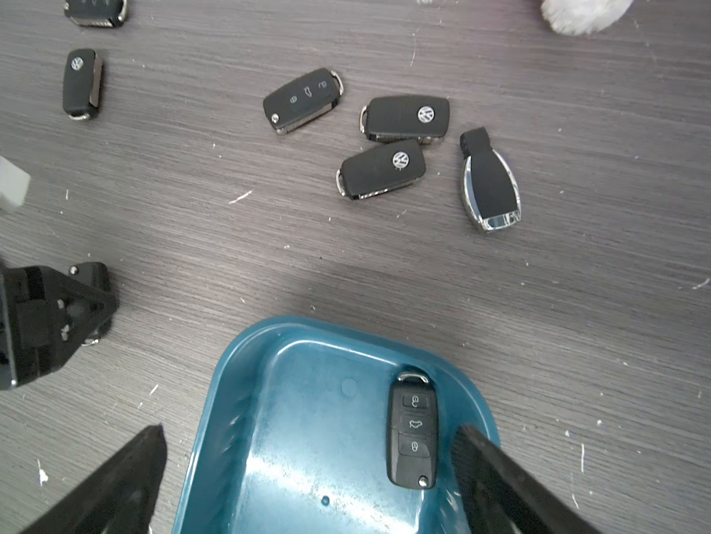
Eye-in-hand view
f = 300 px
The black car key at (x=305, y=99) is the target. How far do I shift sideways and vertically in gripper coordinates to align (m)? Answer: Left: 0.013 m; up: 0.095 m
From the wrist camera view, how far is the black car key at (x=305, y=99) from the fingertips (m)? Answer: Roughly 0.242 m
